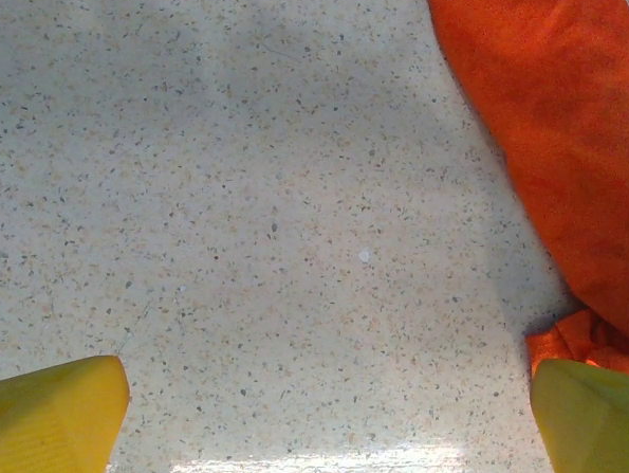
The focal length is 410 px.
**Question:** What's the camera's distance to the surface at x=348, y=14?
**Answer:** About 28.5 centimeters

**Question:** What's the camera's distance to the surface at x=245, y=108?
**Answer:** About 26.8 centimeters

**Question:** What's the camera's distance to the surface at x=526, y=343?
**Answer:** About 29.6 centimeters

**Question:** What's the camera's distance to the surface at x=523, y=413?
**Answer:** About 29.3 centimeters

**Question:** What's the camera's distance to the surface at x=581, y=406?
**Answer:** About 7.6 centimeters

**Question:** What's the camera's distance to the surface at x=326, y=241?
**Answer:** About 27.3 centimeters

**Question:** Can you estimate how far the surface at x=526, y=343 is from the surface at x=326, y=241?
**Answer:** About 16.6 centimeters

